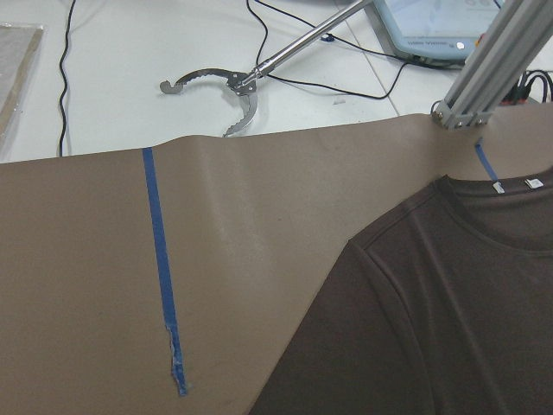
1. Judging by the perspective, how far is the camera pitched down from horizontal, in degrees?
About 57°.
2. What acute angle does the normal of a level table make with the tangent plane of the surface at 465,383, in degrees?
About 88°.
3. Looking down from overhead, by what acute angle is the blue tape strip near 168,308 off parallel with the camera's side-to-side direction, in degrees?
About 75°.
